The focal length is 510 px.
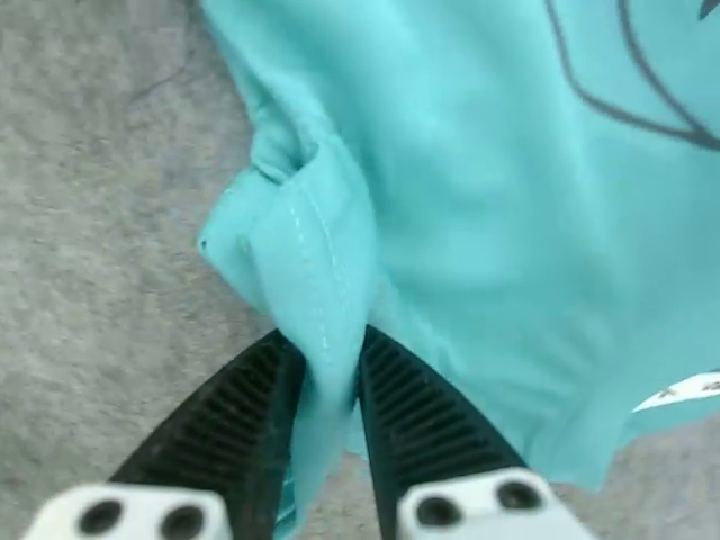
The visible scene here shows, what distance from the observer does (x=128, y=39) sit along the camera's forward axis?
0.438ft

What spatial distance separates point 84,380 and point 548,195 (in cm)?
16.5

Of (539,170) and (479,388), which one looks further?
(479,388)

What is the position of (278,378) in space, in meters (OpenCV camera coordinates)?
(-0.016, 0.024, 0.107)

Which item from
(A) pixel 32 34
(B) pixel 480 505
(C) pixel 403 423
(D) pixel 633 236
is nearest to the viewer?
(B) pixel 480 505

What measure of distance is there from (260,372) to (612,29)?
4.92 inches

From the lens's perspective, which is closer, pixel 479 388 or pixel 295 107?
pixel 295 107

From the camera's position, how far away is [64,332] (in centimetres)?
17.0

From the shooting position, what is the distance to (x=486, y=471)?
8.1 cm

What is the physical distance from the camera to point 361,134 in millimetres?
142

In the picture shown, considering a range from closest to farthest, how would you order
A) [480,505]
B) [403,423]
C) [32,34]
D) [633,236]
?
[480,505], [403,423], [32,34], [633,236]

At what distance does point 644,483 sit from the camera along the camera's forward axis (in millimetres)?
224

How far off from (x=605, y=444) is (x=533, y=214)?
9.3 cm

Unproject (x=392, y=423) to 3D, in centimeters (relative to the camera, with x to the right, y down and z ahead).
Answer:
(0.7, 3.0, 9.5)

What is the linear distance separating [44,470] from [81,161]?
12.5cm

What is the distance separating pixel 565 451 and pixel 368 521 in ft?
0.292

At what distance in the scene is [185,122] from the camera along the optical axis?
144 millimetres

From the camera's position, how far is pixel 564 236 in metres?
0.156

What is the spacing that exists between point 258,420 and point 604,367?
130 mm

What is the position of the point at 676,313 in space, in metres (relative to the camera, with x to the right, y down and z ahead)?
(0.104, 0.016, 0.166)

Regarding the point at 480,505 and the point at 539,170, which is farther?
the point at 539,170

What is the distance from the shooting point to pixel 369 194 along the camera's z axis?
5.87 inches

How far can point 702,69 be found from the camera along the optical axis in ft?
0.458
